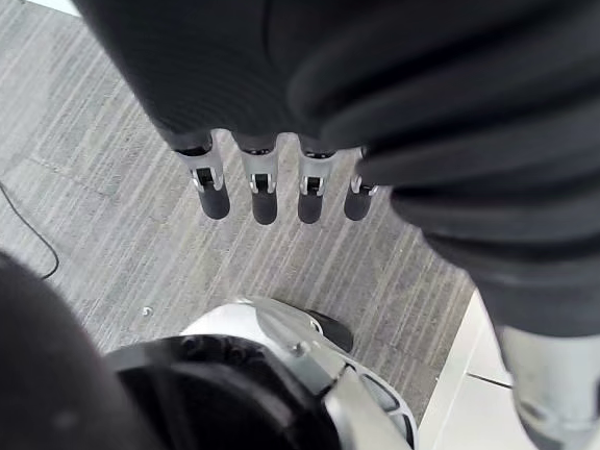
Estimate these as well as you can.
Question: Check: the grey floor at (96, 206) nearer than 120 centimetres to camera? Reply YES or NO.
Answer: YES

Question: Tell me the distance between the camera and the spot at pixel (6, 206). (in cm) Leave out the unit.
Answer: 76.5

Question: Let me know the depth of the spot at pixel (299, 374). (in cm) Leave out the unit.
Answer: 12.7

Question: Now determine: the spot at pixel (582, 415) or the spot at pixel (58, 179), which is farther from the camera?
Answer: spot at pixel (58, 179)

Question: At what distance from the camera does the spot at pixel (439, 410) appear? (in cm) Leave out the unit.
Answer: 49.3

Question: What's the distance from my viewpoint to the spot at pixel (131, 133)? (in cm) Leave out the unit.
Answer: 75.3

